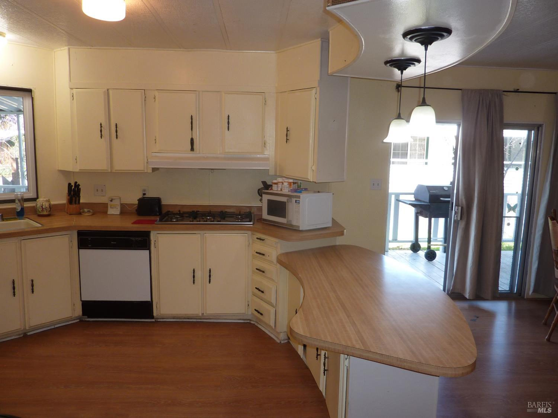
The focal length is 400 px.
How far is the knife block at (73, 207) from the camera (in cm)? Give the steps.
Edges: (69, 198), (69, 214)
Actual span ~ 16.5 cm
Span in pixels = 214 - 198 = 16 px
Distance from the camera = focal length * actual span / span in pixels = 400 * 16.5 / 16 = 412.5 cm
